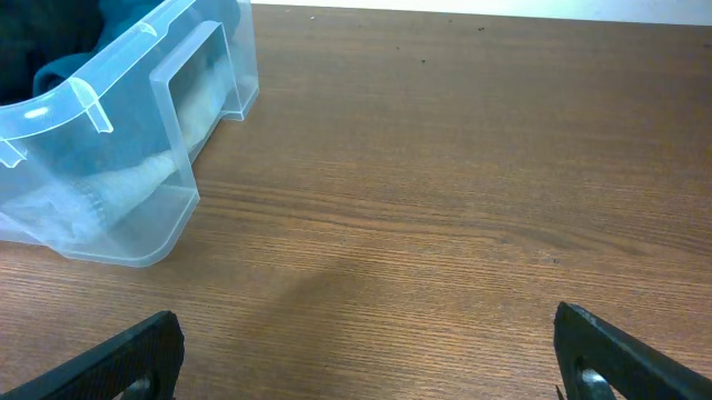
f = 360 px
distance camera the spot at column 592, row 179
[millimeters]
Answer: Approximately 311 millimeters
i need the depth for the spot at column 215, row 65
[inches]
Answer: Approximately 12.0 inches
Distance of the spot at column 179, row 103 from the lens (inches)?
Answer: Approximately 10.5 inches
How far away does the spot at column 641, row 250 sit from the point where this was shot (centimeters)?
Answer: Approximately 26.3 centimeters
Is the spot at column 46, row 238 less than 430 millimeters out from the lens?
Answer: Yes
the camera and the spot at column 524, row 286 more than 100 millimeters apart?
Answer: Yes
